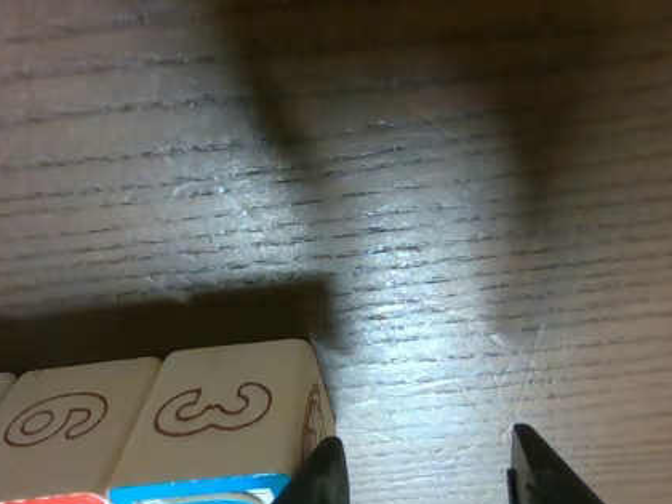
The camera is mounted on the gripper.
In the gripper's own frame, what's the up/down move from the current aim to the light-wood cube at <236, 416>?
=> 0.014m up.
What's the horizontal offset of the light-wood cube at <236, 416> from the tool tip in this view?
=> 0.030m to the left.
